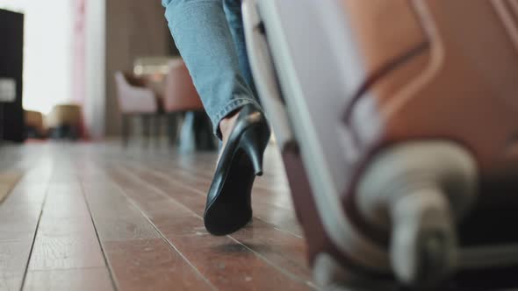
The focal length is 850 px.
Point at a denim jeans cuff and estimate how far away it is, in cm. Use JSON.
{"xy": [231, 110], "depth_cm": 153.9}
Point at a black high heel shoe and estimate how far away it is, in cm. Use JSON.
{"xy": [237, 173], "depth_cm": 155.4}
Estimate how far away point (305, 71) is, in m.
1.283
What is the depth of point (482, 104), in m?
1.229
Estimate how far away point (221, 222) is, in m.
1.578
